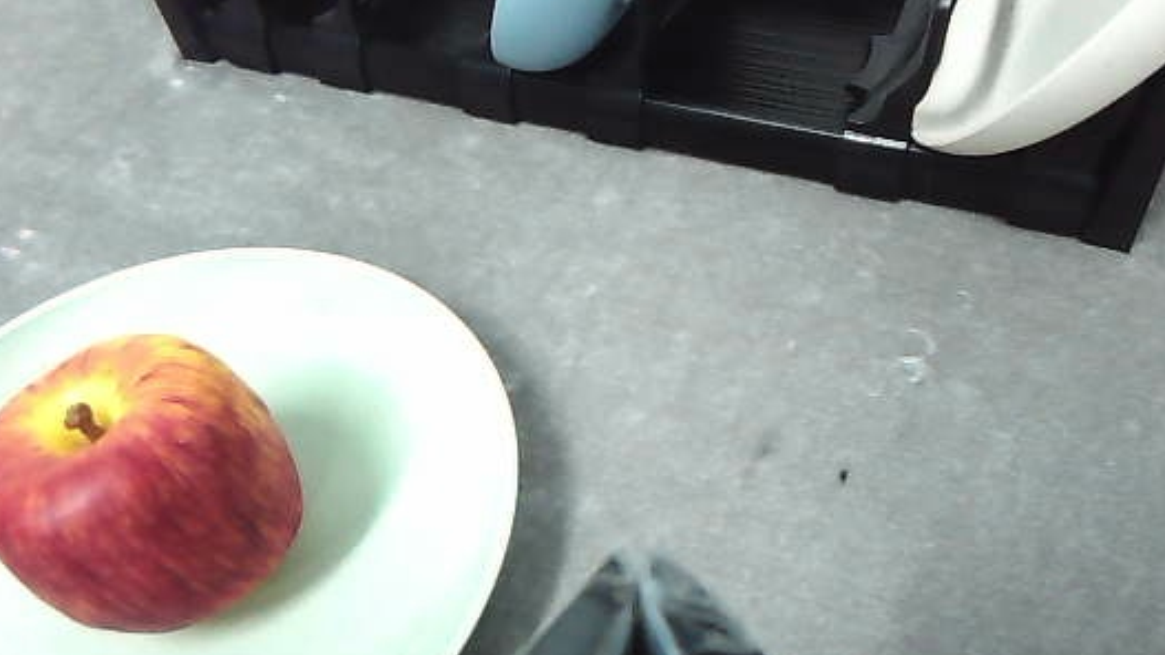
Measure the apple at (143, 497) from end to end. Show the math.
True size ≈ 7.4 cm
Edge pixels: (49, 371), (226, 608)
Apparent size = √((226 − 49)² + (608 − 371)²) = 296 px
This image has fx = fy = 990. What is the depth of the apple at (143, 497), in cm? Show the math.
Depth = focal length × true size ÷ apparent size = 990 × 7.4 ÷ 296 = 24.8 cm
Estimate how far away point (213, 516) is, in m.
0.24
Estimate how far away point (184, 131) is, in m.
0.41
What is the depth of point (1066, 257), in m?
0.33
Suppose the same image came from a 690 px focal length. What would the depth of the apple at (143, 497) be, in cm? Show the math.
Depth = focal length × true size ÷ apparent size = 690 × 7.4 ÷ 296 = 17.2 cm
